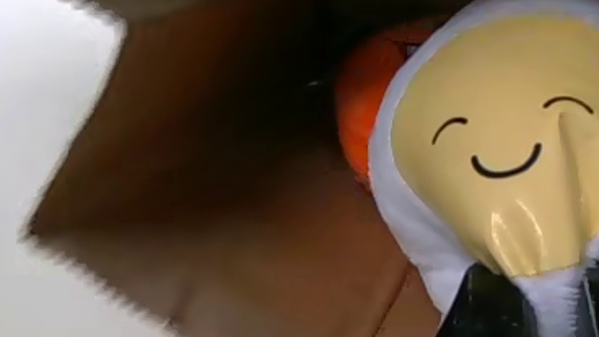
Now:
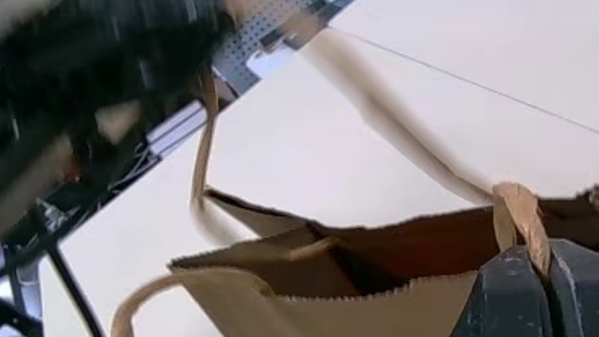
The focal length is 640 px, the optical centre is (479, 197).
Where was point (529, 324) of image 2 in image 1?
on the gripper
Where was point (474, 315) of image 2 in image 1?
on the gripper
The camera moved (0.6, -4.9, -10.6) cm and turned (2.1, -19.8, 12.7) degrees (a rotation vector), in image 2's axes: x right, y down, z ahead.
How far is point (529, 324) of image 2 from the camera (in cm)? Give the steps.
Same point in image 1: it moves with the camera, so can't triangulate
Depth by eye ≈ 7.2 cm
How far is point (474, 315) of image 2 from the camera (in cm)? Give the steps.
Same point in image 1: it moves with the camera, so can't triangulate
Depth by eye ≈ 7.5 cm
